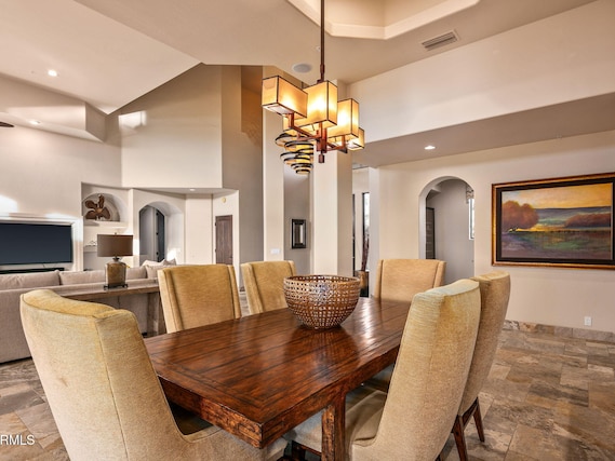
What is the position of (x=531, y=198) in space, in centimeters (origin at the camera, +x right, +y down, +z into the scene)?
(287, -42, 458)

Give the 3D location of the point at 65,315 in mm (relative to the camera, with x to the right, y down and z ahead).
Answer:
(-604, 213, 871)

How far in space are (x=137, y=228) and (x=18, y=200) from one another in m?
2.22

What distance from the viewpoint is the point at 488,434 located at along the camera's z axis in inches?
86.3

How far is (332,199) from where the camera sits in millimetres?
4278

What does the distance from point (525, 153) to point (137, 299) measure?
5226 mm

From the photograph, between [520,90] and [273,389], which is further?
[520,90]

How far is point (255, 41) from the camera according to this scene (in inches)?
132

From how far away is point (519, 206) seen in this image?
15.3ft

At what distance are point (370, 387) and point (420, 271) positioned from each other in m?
1.31

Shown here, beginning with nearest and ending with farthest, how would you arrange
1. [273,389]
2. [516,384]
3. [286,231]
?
[273,389] < [516,384] < [286,231]

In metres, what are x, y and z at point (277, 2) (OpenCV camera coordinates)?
(-0.24, -1.83, 2.83)

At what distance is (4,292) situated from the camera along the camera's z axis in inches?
129

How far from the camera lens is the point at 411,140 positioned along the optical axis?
4.31 meters

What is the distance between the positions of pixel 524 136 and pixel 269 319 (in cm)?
386

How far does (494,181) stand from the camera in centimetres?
487

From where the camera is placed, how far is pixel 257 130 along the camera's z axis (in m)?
9.08

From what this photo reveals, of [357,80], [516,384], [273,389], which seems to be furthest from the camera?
[357,80]

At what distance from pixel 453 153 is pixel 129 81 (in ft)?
17.0

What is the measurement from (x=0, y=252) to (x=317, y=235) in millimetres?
5982

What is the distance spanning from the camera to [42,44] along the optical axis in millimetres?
4518

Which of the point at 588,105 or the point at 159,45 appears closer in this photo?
the point at 588,105
